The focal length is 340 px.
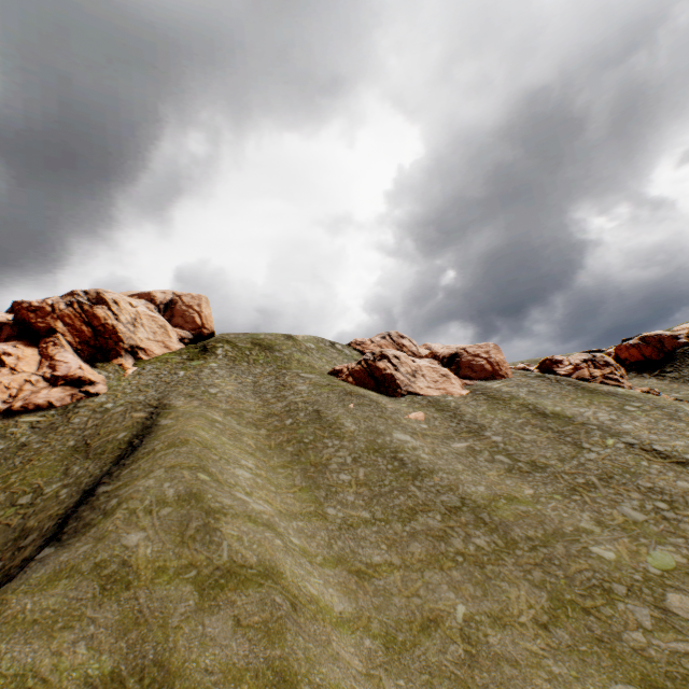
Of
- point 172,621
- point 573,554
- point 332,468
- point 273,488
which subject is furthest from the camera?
point 332,468

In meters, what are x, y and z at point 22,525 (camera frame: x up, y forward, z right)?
(-10.62, 20.17, -18.88)

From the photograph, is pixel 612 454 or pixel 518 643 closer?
pixel 518 643

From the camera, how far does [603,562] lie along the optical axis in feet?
56.4

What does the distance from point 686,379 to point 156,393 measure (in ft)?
216

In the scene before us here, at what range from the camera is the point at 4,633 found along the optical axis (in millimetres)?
10125

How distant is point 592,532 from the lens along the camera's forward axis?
1923cm

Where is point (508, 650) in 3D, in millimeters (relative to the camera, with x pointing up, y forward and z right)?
(-11752, 13219, 6300)

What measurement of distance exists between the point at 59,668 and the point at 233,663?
15.2 feet

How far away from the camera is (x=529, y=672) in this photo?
12484 millimetres

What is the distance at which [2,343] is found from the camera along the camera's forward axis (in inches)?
1549

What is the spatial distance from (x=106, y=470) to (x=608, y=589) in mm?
28715

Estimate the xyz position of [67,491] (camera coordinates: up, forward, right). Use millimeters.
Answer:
(-9411, 22062, -17753)

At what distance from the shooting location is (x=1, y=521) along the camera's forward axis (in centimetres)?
2088

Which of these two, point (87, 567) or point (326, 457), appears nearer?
point (87, 567)

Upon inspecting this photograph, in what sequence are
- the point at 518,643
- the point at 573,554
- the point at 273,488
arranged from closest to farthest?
the point at 518,643 → the point at 573,554 → the point at 273,488

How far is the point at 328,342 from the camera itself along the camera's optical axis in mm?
67812

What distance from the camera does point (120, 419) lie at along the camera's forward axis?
32.0m

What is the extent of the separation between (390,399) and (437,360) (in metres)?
13.4

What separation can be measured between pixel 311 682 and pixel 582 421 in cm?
3138

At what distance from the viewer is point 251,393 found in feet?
133

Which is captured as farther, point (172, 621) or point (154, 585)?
point (154, 585)

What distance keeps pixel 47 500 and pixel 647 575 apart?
111 feet
